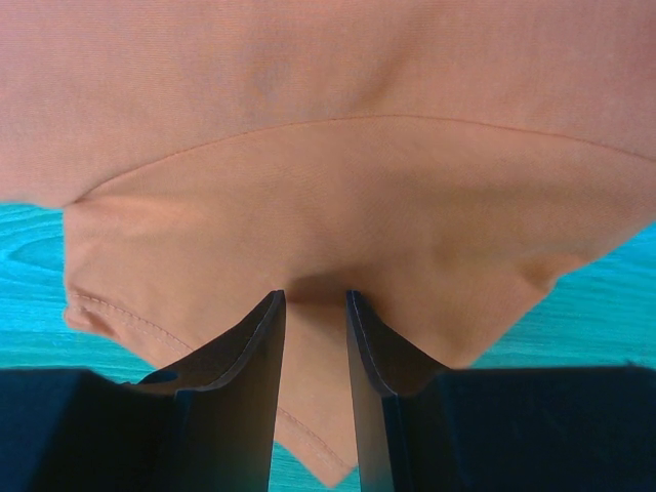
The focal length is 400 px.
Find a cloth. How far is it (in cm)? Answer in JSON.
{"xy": [432, 156], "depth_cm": 12.1}
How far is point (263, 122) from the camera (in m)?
0.132
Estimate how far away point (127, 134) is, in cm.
14.6
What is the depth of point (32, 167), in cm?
16.1
